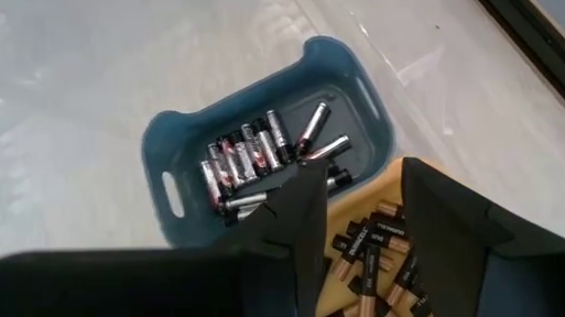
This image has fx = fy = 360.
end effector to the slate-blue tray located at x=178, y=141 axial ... 14.9 cm
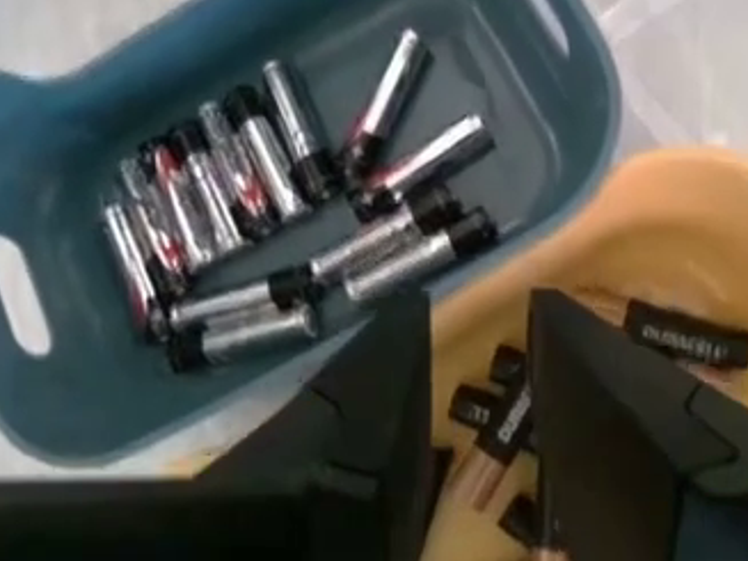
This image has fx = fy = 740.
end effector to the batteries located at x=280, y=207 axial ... 10.1 cm
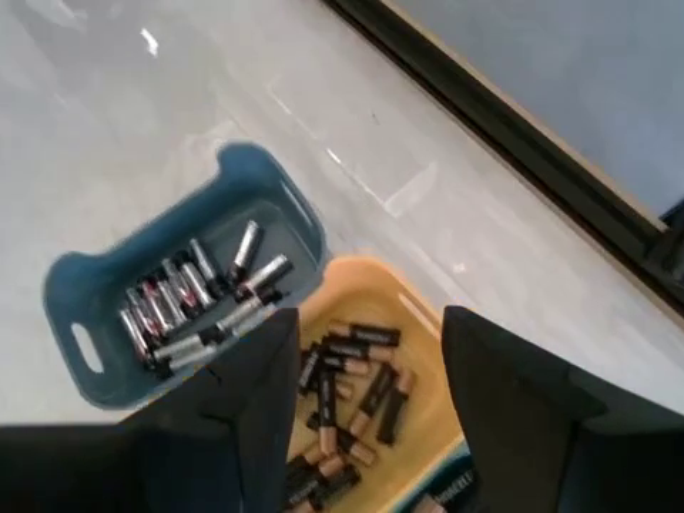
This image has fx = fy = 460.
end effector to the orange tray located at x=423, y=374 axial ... 12.9 cm
